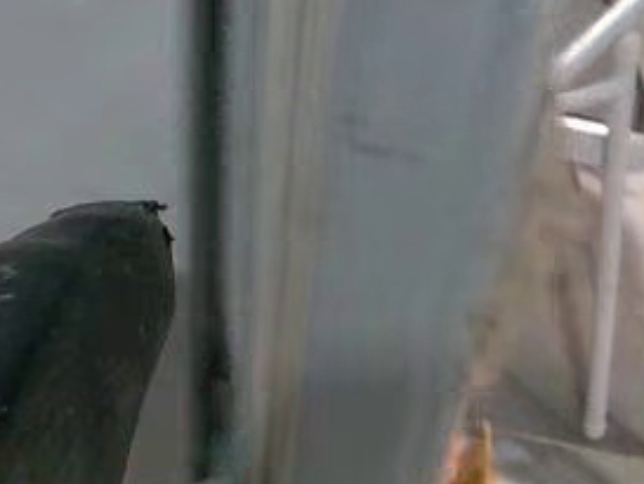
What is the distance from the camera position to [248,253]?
0.394 ft

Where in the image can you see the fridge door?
(406, 109)

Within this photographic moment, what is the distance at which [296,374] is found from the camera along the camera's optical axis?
0.432 ft

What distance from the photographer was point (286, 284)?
122 millimetres

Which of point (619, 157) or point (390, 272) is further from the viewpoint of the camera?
point (619, 157)

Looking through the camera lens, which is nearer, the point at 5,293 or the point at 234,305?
the point at 5,293

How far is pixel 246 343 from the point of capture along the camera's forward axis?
12.9 centimetres

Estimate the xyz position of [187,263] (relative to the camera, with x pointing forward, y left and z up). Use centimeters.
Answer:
(12.3, 1.7, -0.3)

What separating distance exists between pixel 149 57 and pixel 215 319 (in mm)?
39

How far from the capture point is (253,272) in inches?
4.79

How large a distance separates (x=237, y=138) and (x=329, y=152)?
1.1 cm

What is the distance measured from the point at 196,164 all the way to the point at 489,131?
1.34 inches

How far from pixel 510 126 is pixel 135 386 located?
0.163 ft

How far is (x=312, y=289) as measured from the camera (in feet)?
0.401

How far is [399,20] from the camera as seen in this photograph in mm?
100

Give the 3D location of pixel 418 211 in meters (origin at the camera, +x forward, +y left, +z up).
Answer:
(0.115, -0.012, 0.004)

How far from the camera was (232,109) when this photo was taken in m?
0.110

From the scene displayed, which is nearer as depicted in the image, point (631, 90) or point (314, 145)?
point (314, 145)
